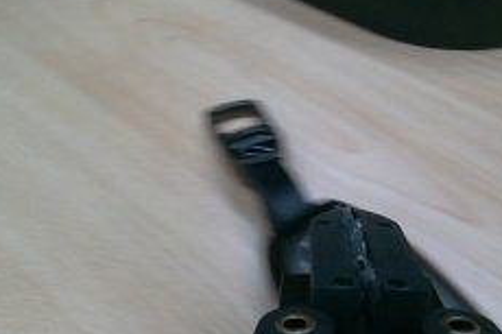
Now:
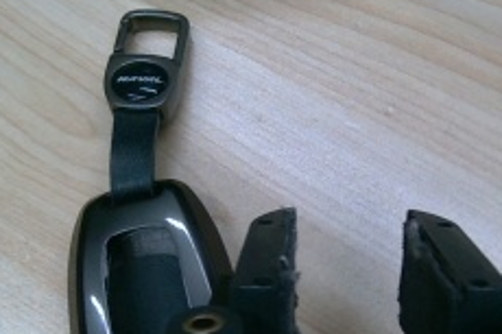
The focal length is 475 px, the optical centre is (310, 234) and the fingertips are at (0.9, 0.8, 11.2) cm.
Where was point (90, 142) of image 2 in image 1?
[355, 155]
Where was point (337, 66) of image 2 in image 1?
out of view
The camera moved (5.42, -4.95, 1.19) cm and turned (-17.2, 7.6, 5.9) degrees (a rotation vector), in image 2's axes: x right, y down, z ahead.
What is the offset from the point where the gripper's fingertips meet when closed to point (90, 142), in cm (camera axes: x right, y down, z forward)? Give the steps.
Same point in image 1: (355, 155)
Lens distortion: small
Corrected for the turn = (355, 155) rotated by (17.2, -7.6, -5.9) degrees = (276, -5)
Shift in x = 276 - 90 = 186 px
Pixels from centre = 276 - 310 = -34 px
Depth = (focal length × move right - pixels from centre × move ahead) / shift = (475 × 5.42 - (-34) × 1.19) / 186 = (2574.5 - (-40.46)) / 186 = 2614.96 / 186 = 14.1 cm
Right of the camera = (x - centre x) × depth / focal length = (90 - 310) × 14.1 / 475 = -6.5 cm
Down from the camera = (y - centre y) × depth / focal length = (142 - 234) × 14.1 / 475 = -2.7 cm
Offset = (right, down, depth) - fingertips = (-6.5, -2.7, 14.1) - (0.9, 0.8, 11.2) = (-7.4, -3.5, 2.9) cm
Between the fingers? no
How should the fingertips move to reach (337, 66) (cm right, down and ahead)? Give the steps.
Same point in image 1: out of view, so can't triangulate
Estimated depth ≈ 15.4 cm
Right of the camera = (x - centre x) × depth / focal length = (337 - 310) × 15.4 / 475 = 0.9 cm
Down from the camera = (y - centre y) × depth / focal length = (66 - 234) × 15.4 / 475 = -5.4 cm
Offset = (right, down, depth) - fingertips = (0.9, -5.4, 15.4) - (0.9, 0.8, 11.2) = (0.0, -6.2, 4.2) cm
Between the fingers? no
